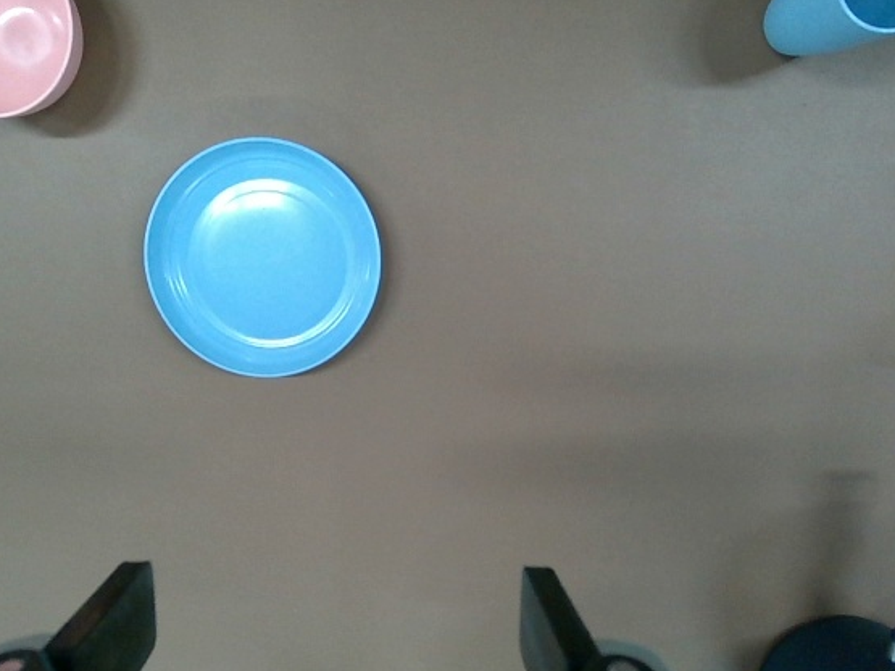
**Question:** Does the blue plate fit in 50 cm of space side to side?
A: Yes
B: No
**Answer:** A

